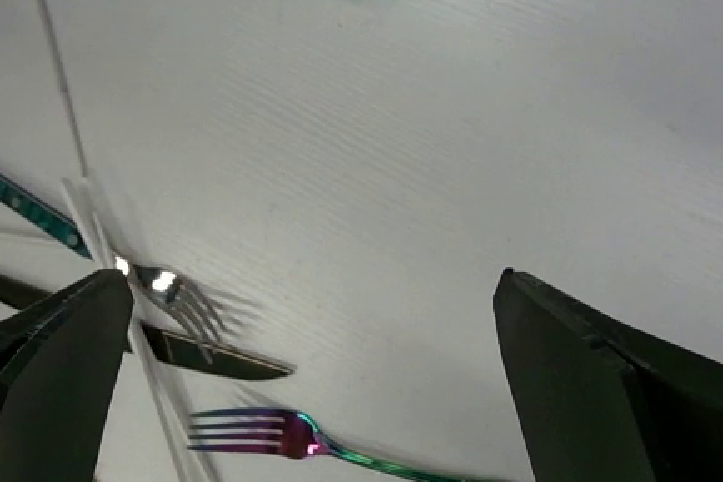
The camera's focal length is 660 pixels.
Where does the white chopstick near column 42, row 12 sit, left or right, with respect to the gripper?
A) right B) left
-> B
How far past the fingertips, in the pointing direction, is the white chopstick near column 42, row 12?
A) 15.9 inches B) 9.5 inches
-> B
